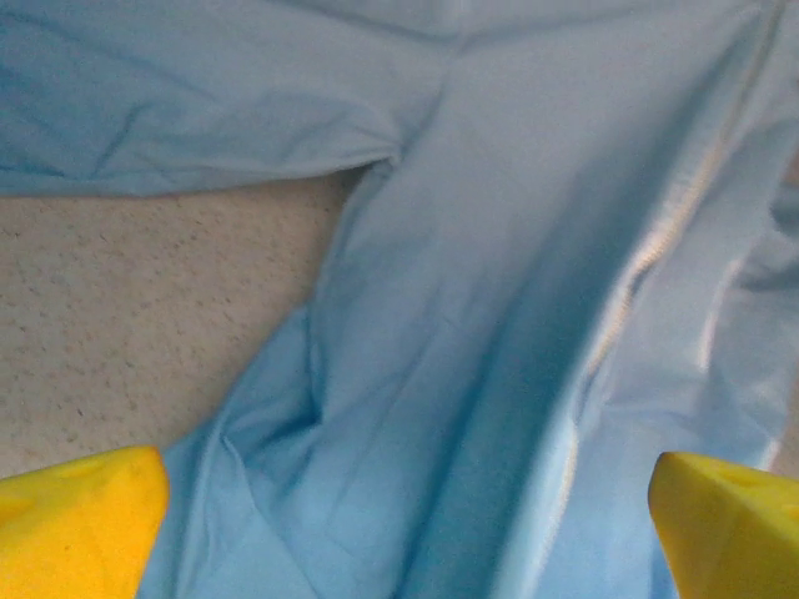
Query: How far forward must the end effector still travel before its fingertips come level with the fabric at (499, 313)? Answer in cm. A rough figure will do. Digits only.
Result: 23
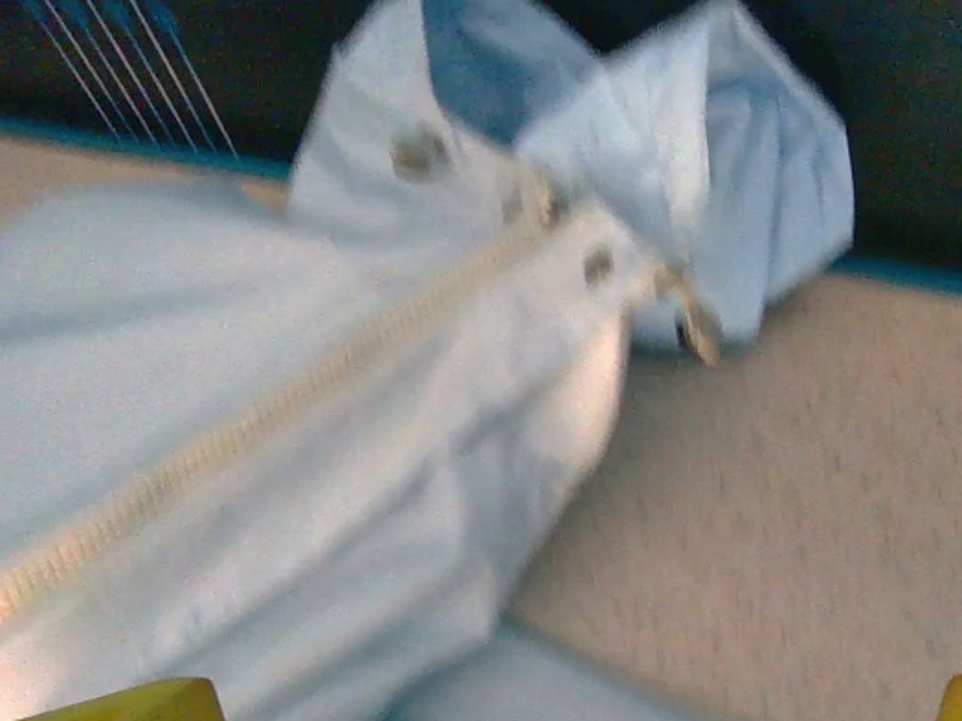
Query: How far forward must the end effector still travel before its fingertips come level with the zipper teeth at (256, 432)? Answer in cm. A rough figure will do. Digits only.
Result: 15
